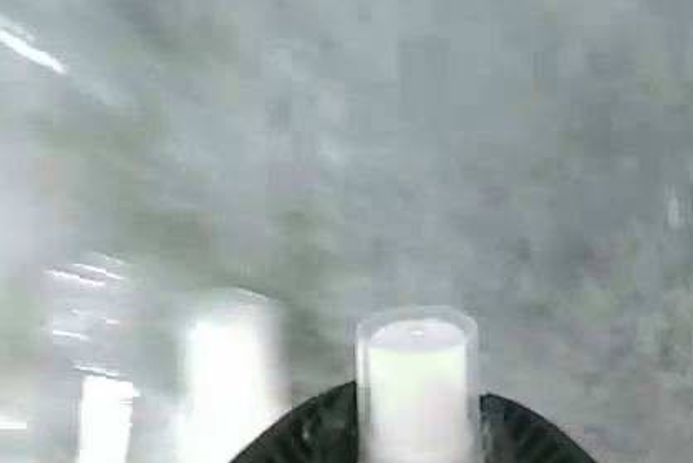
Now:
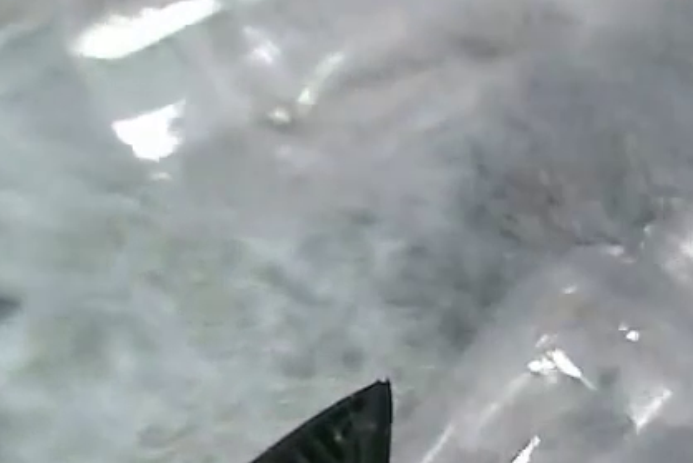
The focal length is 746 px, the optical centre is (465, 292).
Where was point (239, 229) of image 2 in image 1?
out of view
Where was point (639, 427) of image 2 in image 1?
out of view
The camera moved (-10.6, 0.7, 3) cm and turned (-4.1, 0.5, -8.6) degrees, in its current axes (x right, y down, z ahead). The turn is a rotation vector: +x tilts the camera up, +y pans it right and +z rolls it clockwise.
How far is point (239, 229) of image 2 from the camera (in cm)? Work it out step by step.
Match in image 1: out of view, so can't triangulate
Estimated depth ≈ 13.4 cm
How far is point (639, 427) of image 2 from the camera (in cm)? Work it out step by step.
Match in image 1: out of view, so can't triangulate
Estimated depth ≈ 14.6 cm
